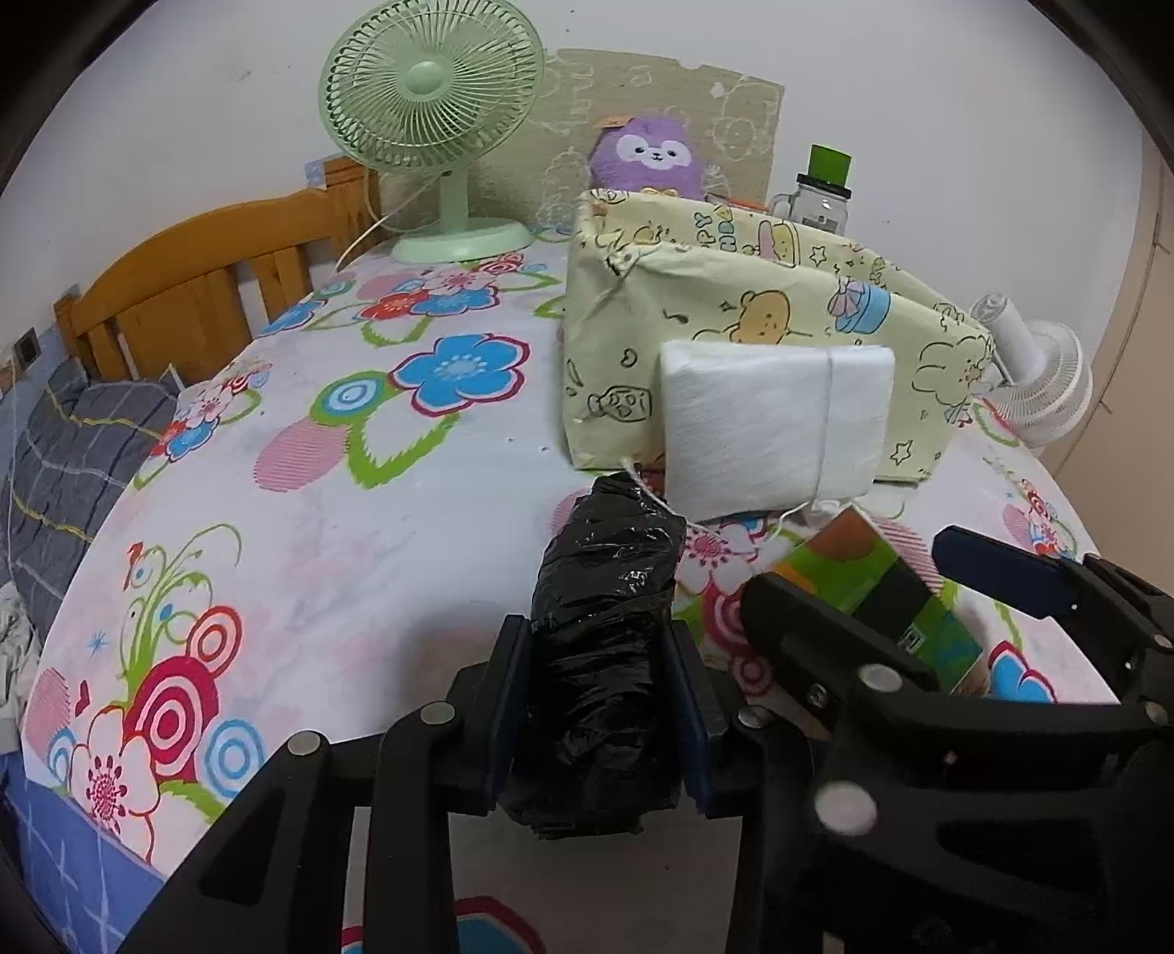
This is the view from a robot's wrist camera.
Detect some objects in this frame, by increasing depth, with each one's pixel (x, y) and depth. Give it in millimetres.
- yellow cartoon storage box: [646, 271], 123 mm
- white cloth bundle: [748, 428], 143 mm
- glass jar: [820, 205], 405 mm
- purple plush toy: [650, 152], 408 mm

